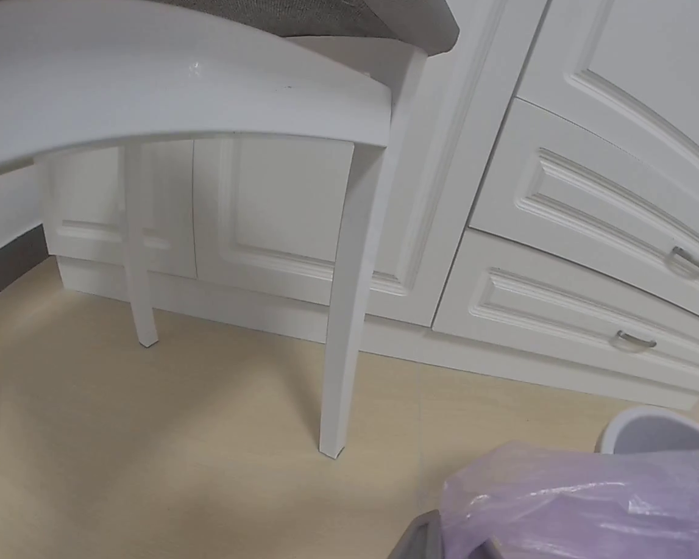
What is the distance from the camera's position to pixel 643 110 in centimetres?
30.0

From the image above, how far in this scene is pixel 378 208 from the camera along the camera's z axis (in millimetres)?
240

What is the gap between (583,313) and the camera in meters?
0.438

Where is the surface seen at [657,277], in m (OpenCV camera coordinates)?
(0.503, -0.035, 0.373)

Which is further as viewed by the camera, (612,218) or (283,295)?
(283,295)

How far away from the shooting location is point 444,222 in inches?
16.97

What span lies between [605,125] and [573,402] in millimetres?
505

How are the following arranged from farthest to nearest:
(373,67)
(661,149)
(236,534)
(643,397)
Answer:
1. (643,397)
2. (661,149)
3. (236,534)
4. (373,67)

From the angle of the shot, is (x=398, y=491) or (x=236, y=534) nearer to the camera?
(x=236, y=534)

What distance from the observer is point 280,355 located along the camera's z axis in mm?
530

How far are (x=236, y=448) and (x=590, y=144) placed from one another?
1.986 feet

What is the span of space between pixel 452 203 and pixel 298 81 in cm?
33.5

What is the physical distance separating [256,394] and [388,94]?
40.8 cm

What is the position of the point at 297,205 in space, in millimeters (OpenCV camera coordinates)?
(-75, -104, 461)

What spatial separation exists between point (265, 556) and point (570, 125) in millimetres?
615

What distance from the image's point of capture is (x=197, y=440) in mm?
366

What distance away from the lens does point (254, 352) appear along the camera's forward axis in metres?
0.528

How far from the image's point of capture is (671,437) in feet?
0.500

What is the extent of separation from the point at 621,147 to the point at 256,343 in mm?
642

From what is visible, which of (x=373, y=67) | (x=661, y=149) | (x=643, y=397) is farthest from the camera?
(x=643, y=397)

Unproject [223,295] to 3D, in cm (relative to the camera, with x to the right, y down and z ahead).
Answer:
(-21.7, 2.2, 55.5)

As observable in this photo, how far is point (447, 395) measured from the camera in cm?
48.3
